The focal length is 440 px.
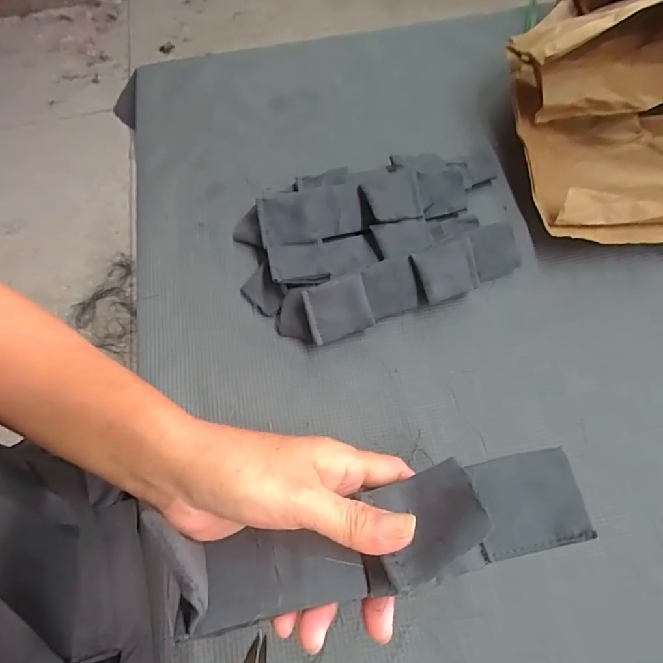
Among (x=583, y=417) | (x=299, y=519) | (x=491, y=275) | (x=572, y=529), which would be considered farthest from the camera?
(x=491, y=275)

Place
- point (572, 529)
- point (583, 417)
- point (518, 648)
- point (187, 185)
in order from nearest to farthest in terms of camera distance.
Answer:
1. point (572, 529)
2. point (518, 648)
3. point (583, 417)
4. point (187, 185)

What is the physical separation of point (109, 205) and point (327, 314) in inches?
65.76

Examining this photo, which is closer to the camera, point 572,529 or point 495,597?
point 572,529

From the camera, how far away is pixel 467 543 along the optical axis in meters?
0.185

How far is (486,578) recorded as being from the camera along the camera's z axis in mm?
298

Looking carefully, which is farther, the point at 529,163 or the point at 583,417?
the point at 529,163

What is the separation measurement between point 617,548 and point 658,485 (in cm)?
5.5

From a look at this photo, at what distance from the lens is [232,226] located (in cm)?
42.6

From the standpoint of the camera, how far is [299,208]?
39.4cm

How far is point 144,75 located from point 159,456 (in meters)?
0.538

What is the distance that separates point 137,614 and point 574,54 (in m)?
0.562

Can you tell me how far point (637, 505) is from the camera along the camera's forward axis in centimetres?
31.7

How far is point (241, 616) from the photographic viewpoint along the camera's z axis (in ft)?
0.627

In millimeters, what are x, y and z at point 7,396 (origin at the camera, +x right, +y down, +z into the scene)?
(-167, 34, 227)

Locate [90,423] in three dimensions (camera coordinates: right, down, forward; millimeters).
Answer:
(-114, 44, 208)

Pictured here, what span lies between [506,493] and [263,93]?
0.488 m

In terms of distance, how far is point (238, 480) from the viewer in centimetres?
18.3

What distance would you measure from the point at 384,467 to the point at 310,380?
14.8 centimetres

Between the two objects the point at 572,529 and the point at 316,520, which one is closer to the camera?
the point at 316,520

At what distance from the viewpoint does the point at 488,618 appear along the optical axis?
0.288m

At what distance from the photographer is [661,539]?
30.8 cm

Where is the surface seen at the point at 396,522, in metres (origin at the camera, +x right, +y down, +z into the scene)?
(0.029, 0.084, 0.192)
